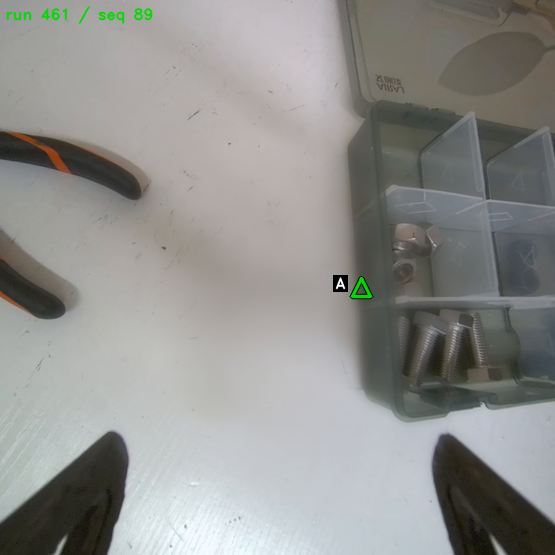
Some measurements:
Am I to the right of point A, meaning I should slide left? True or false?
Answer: False
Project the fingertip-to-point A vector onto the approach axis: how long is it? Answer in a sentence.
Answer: Ignoring sideways offset, point A is ahead of the fingertips along the approach axis by 13.8 cm.
